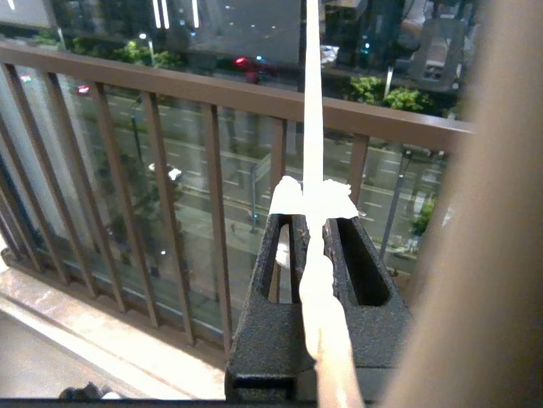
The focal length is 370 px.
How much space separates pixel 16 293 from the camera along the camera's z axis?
4.024ft

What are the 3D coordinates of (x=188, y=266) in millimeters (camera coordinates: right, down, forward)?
(-196, 147, 870)

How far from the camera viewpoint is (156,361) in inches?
39.78

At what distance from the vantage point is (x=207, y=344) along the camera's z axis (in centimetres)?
101.9

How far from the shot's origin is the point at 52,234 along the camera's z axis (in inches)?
43.86

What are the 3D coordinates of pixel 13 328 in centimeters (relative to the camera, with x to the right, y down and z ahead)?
(-96.8, 46.6, 138.0)

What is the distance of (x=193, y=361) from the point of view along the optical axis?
1.002 m

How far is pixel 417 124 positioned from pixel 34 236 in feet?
4.050

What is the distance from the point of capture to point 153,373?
39.05 inches

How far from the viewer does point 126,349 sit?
104.7 cm

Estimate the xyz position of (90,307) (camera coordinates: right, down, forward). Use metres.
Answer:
(-0.569, 0.325, 1.157)

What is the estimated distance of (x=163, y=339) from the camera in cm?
104.8

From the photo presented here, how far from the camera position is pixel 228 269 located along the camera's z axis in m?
0.807

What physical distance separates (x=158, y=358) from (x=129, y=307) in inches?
7.38
